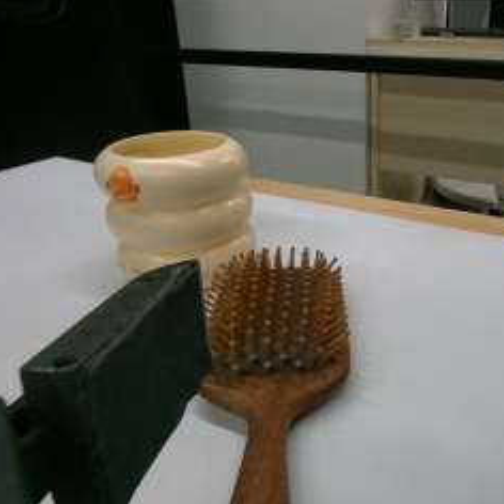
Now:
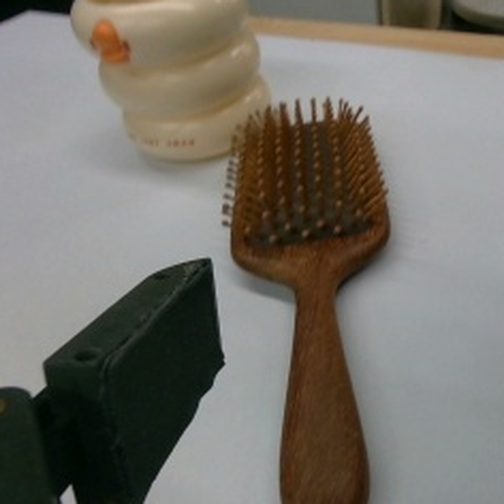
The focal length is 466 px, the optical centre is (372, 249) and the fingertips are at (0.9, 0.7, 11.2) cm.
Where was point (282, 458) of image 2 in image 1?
out of view
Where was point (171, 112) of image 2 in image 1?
[164, 247]
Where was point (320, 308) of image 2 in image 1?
[271, 440]
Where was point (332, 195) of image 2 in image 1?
[297, 332]
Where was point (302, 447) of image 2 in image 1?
out of view
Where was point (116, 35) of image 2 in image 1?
[130, 179]
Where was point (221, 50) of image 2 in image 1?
[218, 200]
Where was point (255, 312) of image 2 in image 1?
[205, 442]
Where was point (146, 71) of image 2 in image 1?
[148, 211]
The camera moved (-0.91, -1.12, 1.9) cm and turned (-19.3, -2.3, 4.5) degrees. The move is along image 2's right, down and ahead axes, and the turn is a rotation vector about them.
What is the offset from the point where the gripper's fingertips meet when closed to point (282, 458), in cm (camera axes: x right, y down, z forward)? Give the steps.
Match in image 1: out of view, so can't triangulate
Depth by eye ≈ 15.7 cm
Right of the camera = (x - centre x) · depth / focal length = (282 - 372) · 15.7 / 466 = -3.0 cm
Down from the camera = (y - centre y) · depth / focal length = (458 - 249) · 15.7 / 466 = 7.0 cm
Offset = (right, down, depth) - fingertips = (-3.0, 7.0, 15.7) - (0.9, 0.7, 11.2) = (-3.9, 6.3, 4.5) cm
Would closing now pinch that exact spot? no
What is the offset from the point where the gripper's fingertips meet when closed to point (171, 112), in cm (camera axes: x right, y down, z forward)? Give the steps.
Match in image 1: (164, 247)
Lens distortion: small, but the point shifts too little to triangulate reliably
Depth by eye ≈ 28.4 cm
Right of the camera = (x - centre x) · depth / focal length = (171 - 372) · 28.4 / 466 = -12.2 cm
Down from the camera = (y - centre y) · depth / focal length = (112 - 249) · 28.4 / 466 = -8.3 cm
Offset = (right, down, depth) - fingertips = (-12.2, -8.3, 28.4) - (0.9, 0.7, 11.2) = (-13.1, -9.0, 17.2) cm
Would closing now pinch that exact spot? no
